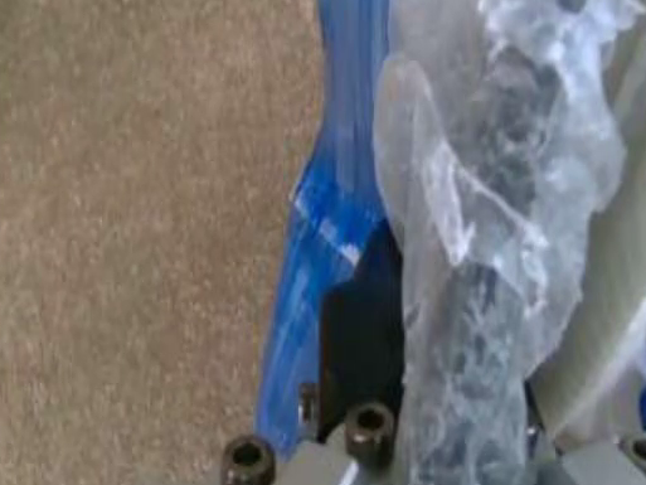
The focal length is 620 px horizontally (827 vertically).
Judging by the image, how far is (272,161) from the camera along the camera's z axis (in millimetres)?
418

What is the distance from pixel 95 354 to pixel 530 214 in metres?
0.354

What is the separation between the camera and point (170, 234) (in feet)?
1.339

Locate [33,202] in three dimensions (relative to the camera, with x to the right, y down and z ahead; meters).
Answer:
(-0.192, -0.020, 0.414)

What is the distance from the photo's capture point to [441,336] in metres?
0.088

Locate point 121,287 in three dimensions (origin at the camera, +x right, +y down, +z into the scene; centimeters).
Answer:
(-13.0, 2.2, 40.1)

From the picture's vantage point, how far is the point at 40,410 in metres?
0.386

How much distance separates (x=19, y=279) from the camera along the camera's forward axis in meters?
0.403

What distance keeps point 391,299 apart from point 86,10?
0.382 metres

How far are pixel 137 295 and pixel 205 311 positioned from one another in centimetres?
4.5

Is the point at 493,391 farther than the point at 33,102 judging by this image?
No

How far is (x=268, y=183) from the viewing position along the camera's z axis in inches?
16.32

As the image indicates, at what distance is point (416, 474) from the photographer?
88 mm

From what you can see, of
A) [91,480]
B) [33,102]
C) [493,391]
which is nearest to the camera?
[493,391]

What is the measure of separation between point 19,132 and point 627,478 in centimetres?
42.9

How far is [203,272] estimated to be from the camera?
40.3 centimetres

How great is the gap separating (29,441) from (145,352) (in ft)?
0.265

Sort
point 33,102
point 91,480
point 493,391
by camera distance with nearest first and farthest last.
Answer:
point 493,391
point 91,480
point 33,102

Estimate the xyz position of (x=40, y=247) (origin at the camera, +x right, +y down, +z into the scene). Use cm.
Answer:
(-18.5, 0.3, 40.7)

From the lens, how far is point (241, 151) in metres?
0.419

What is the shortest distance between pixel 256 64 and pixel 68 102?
0.425ft

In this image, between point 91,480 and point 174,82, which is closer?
point 91,480
